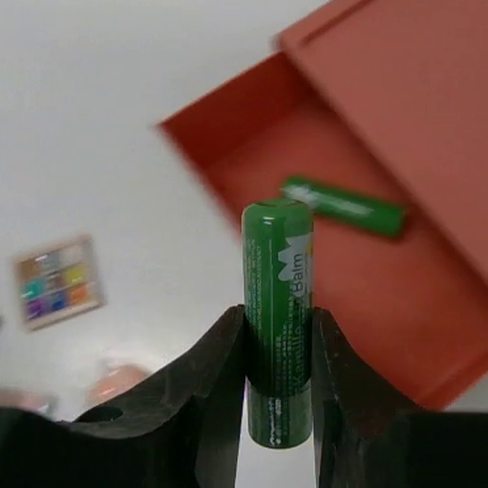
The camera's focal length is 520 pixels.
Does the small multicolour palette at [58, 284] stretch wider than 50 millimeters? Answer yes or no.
yes
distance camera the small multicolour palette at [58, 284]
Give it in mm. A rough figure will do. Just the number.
455
